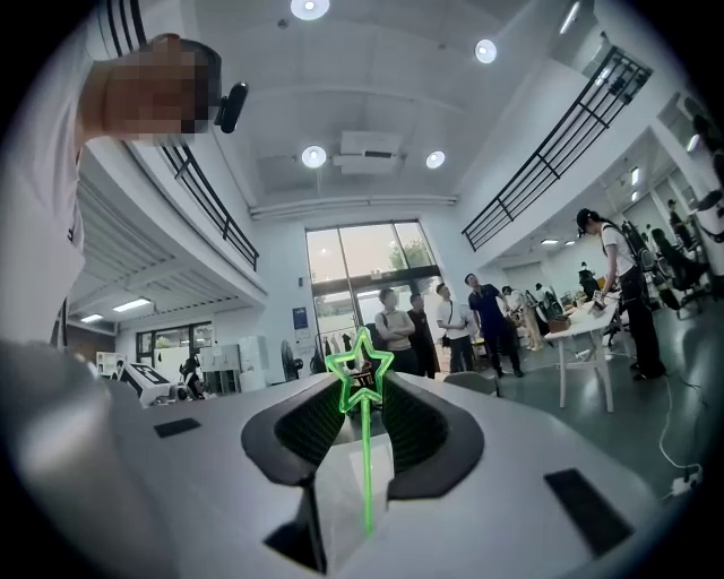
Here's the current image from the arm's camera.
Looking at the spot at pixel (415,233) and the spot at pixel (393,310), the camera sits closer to the spot at pixel (393,310).
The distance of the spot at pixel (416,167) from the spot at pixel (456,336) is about 4.87 meters.
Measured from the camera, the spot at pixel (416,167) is 4.47 meters away.
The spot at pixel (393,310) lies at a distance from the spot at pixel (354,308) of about 1.90 meters.
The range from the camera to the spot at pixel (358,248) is 4.54 meters.
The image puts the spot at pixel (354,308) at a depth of 3.94 meters.
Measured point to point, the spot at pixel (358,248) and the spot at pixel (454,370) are 3.58 meters apart.
